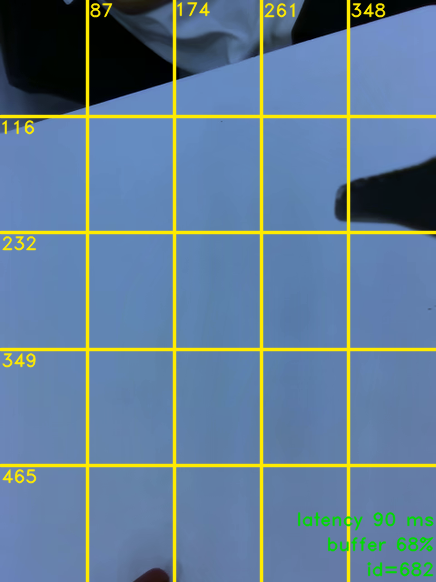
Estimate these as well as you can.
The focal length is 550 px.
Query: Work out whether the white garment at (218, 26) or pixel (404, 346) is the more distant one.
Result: white garment at (218, 26)
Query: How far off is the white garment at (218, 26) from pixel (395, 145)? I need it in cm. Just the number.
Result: 37
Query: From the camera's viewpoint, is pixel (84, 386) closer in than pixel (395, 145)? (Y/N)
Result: N.
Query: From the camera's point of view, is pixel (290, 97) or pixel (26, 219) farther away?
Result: pixel (26, 219)
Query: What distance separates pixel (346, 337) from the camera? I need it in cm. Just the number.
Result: 47
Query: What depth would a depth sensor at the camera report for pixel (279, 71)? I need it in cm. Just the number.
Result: 52
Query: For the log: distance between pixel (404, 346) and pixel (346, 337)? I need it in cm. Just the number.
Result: 5
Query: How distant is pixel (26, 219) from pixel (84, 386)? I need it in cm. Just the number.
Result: 22
